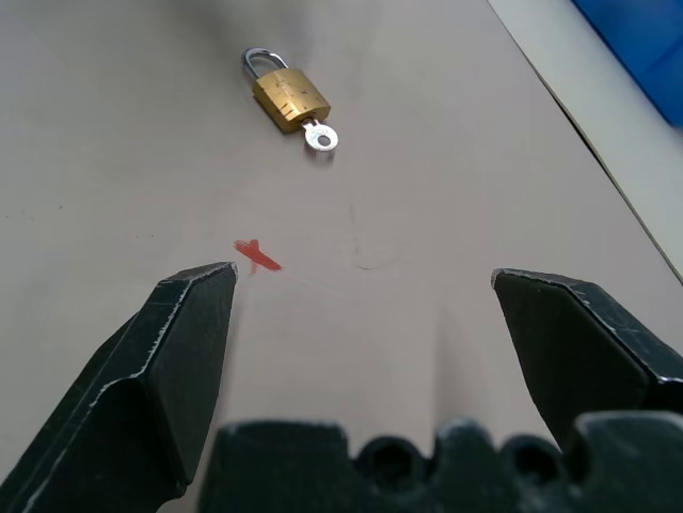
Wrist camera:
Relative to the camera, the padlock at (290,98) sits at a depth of 0.161 meters.
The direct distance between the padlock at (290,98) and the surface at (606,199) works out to 0.164 meters.
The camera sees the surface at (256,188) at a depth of 0.153 meters.
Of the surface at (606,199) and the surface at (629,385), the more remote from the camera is the surface at (606,199).
